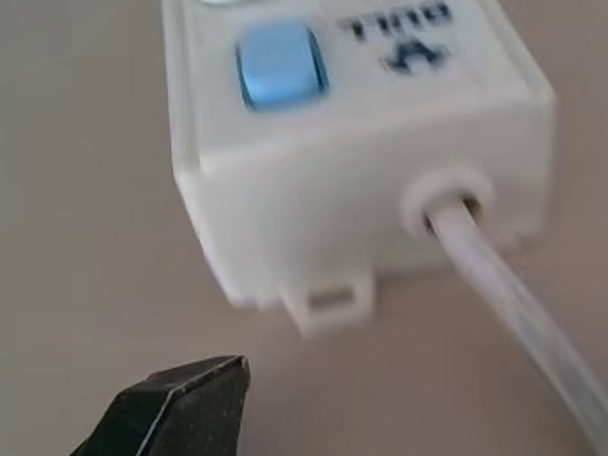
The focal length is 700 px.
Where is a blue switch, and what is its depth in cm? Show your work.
Location: (280, 64)
Edges: (271, 23), (288, 106)
Span in pixels = √((288 - 271)² + (106 - 23)²) = 85 px
Actual span ≈ 1.3 cm
Depth = focal length × actual span / span in pixels = 700 × 1.3 / 85 = 10.7 cm
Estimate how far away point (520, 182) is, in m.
0.114
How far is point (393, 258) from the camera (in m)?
0.117
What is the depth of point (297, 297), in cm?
11.6
